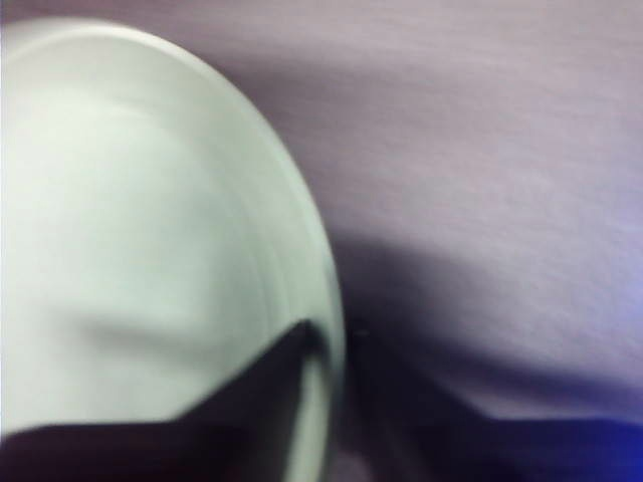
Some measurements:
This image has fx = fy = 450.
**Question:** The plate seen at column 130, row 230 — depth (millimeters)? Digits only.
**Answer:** 150

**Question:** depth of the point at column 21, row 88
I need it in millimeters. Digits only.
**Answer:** 153

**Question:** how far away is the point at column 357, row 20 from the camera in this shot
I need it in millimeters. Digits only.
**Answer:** 139

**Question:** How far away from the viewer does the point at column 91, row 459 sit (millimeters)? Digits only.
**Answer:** 52

